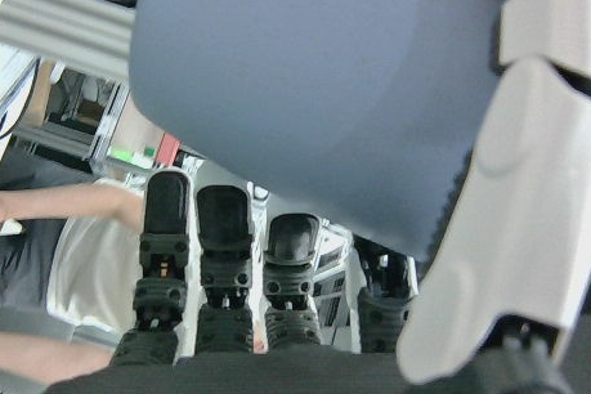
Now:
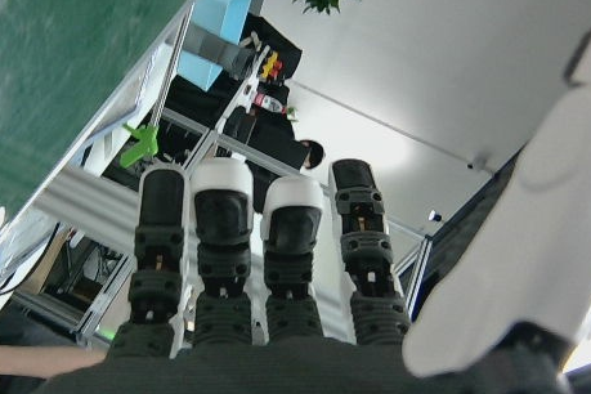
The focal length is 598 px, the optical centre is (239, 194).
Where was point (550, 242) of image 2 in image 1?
moved
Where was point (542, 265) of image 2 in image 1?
moved
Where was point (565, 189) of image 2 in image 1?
moved
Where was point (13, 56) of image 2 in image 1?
out of view
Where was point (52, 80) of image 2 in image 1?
out of view
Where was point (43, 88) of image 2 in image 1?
out of view
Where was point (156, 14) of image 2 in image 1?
out of view
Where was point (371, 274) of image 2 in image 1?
moved
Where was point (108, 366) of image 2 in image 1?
on the gripper
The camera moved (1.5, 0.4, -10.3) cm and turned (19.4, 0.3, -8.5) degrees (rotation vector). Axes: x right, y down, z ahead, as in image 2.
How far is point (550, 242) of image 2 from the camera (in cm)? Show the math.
In image 1: it moved, so can't triangulate
Depth by eye ≈ 8.4 cm
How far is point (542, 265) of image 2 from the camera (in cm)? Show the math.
In image 1: it moved, so can't triangulate
Depth by eye ≈ 8.5 cm
